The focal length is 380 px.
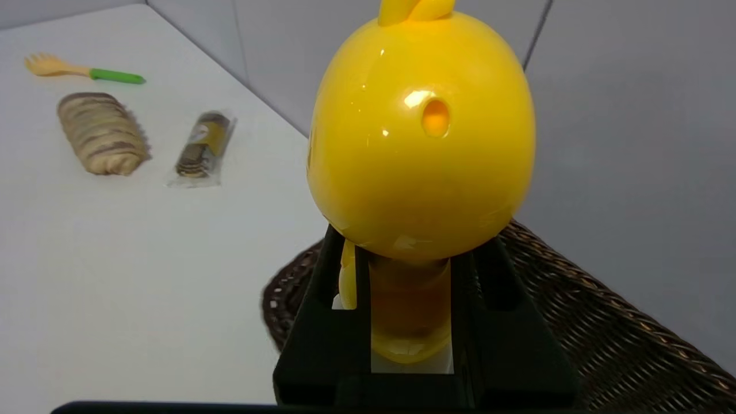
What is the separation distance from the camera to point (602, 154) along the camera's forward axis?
248mm

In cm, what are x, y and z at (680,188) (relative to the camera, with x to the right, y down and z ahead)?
(18.8, -1.4, 22.5)

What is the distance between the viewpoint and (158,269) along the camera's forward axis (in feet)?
1.221

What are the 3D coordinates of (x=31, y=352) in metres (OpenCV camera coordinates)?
(-0.281, 0.117, 0.309)

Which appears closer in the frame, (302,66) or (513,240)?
(513,240)

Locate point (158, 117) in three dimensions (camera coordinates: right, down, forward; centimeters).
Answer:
(-30.0, -13.4, 52.6)

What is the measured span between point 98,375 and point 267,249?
0.175 metres

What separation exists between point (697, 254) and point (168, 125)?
0.583 metres

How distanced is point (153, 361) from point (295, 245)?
166 mm

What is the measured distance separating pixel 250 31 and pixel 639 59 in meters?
0.457

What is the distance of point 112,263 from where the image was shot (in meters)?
0.370

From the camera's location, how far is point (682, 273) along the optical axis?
0.248m

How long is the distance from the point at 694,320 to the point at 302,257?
10.83 inches

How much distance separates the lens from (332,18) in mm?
373

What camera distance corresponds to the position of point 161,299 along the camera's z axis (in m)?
0.352

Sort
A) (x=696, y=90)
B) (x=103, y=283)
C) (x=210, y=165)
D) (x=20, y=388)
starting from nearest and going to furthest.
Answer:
1. (x=696, y=90)
2. (x=20, y=388)
3. (x=103, y=283)
4. (x=210, y=165)

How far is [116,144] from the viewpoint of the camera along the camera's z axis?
428 millimetres

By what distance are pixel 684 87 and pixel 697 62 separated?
1.3 cm

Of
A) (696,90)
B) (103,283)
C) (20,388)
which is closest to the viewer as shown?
(696,90)

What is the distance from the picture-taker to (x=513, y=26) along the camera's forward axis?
0.250 metres

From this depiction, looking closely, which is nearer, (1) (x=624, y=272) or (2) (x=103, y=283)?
(1) (x=624, y=272)

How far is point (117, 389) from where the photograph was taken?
0.298m

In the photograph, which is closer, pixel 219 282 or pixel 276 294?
pixel 276 294
